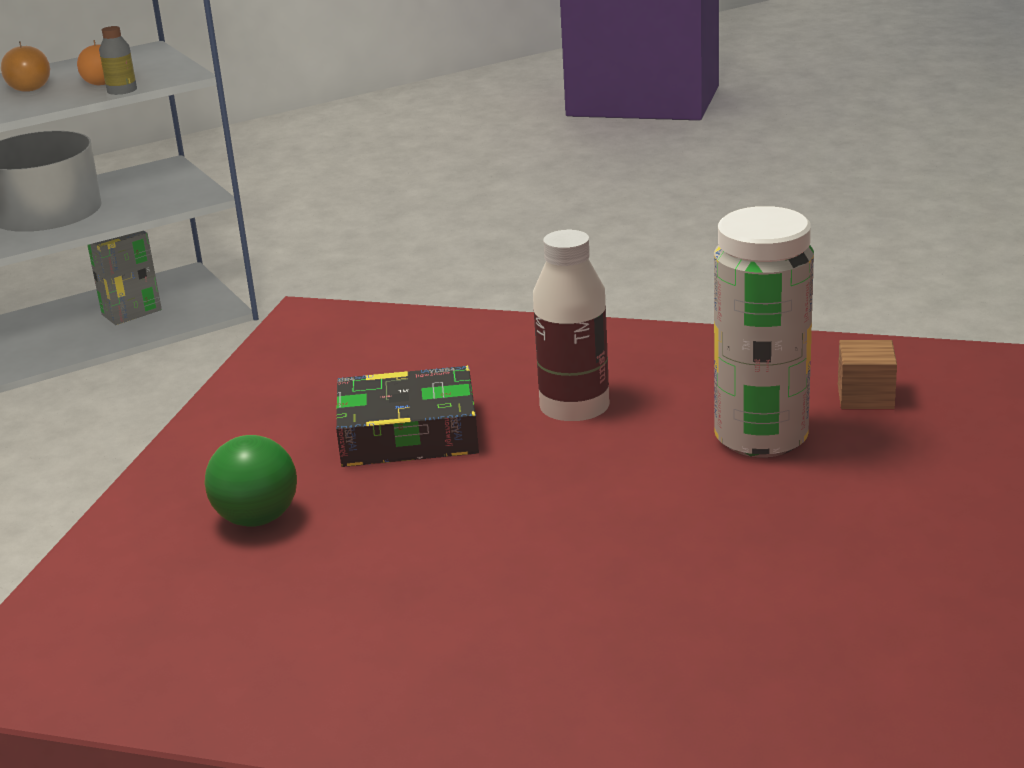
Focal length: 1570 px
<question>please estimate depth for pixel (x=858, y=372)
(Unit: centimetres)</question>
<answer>105.0cm</answer>
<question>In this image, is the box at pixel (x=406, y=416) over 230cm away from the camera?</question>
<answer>no</answer>
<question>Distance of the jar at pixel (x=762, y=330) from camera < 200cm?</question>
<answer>yes</answer>
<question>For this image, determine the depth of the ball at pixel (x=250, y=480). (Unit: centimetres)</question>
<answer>94.8cm</answer>
